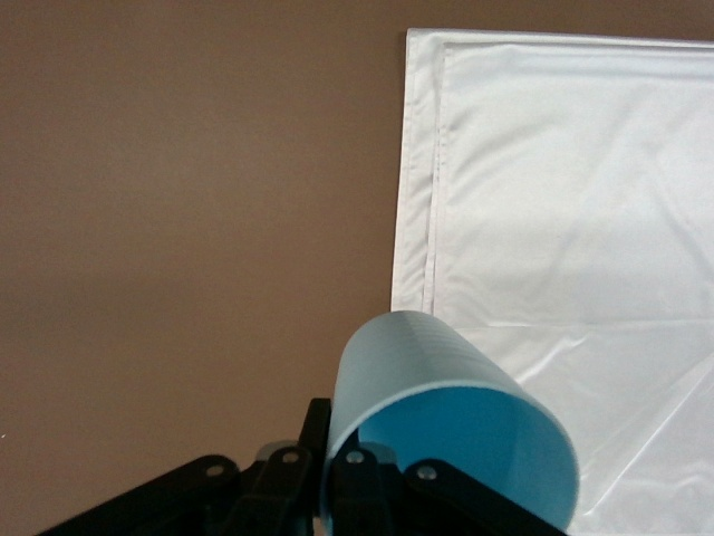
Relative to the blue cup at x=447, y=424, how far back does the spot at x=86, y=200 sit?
about 34.0 centimetres

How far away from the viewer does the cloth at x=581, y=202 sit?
about 55.6 centimetres

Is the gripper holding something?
Yes, it is.

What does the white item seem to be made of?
Shiny, satin-like fabric

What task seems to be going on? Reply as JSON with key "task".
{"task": "moving a blue cup with a gripper"}

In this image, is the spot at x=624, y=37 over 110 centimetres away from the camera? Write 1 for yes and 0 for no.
0

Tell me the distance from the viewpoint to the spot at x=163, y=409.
about 58.8 centimetres

